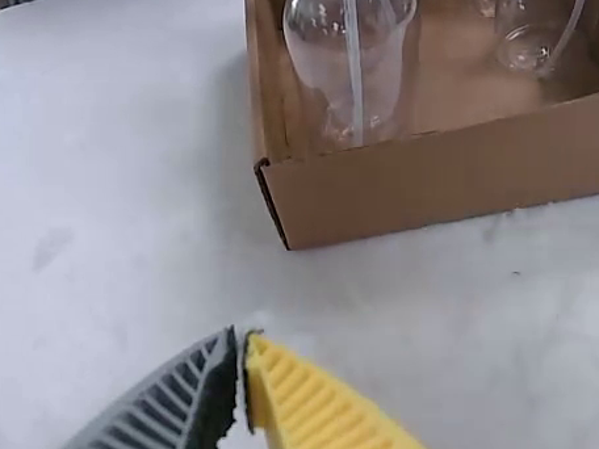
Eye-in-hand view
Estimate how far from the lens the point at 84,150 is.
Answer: 13.0 inches.
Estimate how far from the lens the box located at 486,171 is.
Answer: 9.4 inches.
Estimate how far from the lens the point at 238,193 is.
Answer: 11.5 inches.
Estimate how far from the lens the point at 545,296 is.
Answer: 9.1 inches.
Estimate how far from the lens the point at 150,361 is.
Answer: 9.4 inches.
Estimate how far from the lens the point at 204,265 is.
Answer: 10.4 inches.
